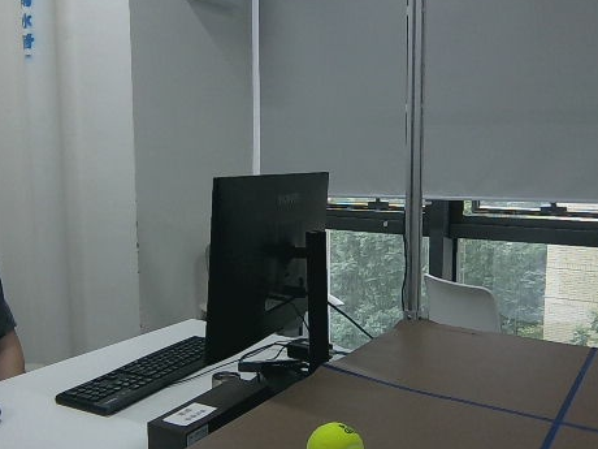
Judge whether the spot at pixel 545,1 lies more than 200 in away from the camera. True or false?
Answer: false
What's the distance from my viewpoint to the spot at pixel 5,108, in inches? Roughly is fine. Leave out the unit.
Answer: 99
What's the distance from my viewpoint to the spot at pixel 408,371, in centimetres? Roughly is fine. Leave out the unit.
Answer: 106
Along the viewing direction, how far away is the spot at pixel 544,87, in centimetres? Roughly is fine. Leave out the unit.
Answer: 234
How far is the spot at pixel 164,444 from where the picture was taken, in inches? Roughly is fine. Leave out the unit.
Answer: 37
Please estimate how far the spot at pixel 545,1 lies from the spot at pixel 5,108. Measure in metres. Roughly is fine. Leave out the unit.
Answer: 2.19
